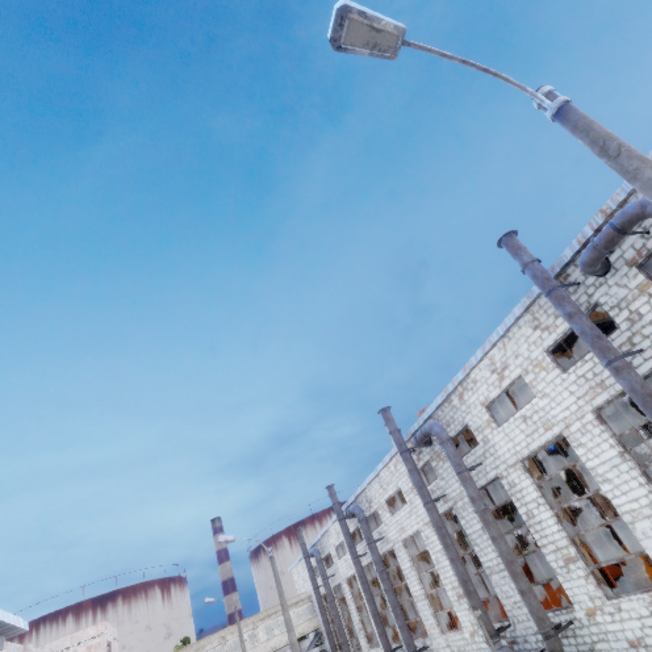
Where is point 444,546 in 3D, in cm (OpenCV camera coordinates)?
(593, 1078, 2132)

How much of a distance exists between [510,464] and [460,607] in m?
10.3

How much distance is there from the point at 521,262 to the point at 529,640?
652 inches

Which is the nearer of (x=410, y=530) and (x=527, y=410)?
(x=527, y=410)

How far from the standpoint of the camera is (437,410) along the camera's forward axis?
2221 centimetres

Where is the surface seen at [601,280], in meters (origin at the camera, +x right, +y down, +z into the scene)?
(8.89, -1.48, 13.02)

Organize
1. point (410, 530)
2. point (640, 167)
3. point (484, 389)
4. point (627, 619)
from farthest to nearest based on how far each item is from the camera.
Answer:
1. point (410, 530)
2. point (484, 389)
3. point (627, 619)
4. point (640, 167)

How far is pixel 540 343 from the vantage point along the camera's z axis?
1556cm

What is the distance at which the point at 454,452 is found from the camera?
19751 millimetres

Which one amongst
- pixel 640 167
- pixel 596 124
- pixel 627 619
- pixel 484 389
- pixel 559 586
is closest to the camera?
pixel 640 167

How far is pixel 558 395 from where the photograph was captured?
50.1ft

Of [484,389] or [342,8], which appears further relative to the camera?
[484,389]

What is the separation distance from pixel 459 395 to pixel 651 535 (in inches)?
344

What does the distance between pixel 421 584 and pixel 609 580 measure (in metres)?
10.7

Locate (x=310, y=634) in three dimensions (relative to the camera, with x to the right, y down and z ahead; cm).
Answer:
(-154, 3493, 5091)

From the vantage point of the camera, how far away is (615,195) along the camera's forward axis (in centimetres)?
1192

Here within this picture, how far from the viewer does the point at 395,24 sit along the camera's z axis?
15.1 ft

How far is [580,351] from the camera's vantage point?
23723 millimetres

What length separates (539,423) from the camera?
16265mm

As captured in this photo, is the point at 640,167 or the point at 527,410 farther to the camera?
the point at 527,410

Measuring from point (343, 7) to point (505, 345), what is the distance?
15297 mm

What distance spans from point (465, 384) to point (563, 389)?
5.18 m

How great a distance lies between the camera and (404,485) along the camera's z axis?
26.5 meters
